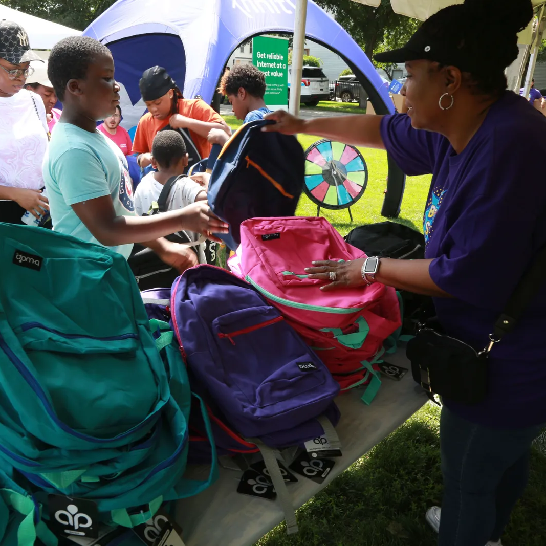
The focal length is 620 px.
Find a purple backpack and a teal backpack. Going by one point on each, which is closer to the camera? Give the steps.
Purple backpack: pixel (248, 362), depth: about 117.3 cm
Teal backpack: pixel (70, 372), depth: about 96.4 cm
Comparison: 96.4 < 117.3
Closer: teal backpack
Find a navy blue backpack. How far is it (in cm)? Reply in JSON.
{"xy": [255, 177], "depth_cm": 144.9}
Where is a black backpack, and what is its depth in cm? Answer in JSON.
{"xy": [152, 263], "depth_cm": 187.3}
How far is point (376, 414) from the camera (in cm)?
129.0
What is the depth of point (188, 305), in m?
1.185
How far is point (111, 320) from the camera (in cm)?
104.6
